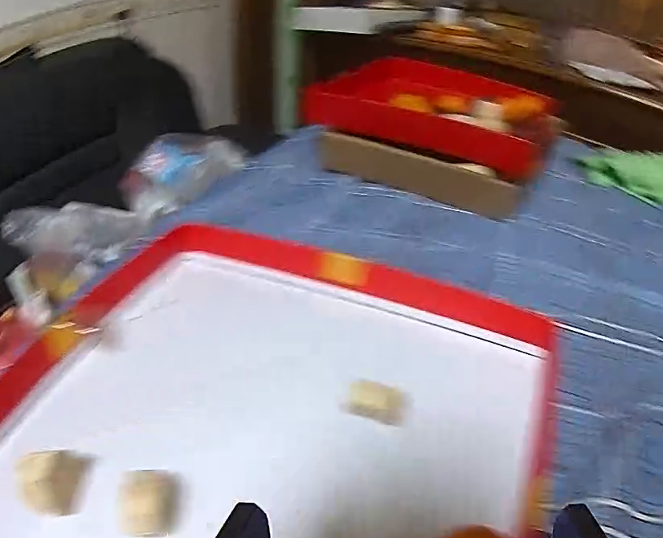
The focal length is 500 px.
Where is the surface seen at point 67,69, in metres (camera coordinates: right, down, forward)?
(-0.614, -0.493, 0.968)

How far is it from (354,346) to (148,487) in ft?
0.47

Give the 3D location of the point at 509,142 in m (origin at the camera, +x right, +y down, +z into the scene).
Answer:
(0.156, -0.122, 0.426)

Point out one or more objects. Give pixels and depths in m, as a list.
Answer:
- red-rimmed white tray (447, 302): 0.292 m
- green cloth (632, 173): 0.524 m
- cardboard box (431, 134): 0.458 m

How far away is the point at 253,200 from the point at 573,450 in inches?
13.00

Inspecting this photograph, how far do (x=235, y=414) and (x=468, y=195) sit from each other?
0.984 feet

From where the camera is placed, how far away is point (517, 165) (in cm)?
43.2

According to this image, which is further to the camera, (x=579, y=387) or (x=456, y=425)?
(x=579, y=387)

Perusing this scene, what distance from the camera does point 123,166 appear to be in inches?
42.73

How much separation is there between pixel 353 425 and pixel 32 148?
3.377ft

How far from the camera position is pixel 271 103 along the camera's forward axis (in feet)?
4.83

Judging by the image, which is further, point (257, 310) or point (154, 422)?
point (257, 310)

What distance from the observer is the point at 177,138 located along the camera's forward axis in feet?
3.13

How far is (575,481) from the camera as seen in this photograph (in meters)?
0.20

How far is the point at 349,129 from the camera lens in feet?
1.62

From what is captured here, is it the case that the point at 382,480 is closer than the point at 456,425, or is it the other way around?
the point at 382,480

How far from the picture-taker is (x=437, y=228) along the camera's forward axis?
1.345ft

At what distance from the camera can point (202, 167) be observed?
36.68 inches
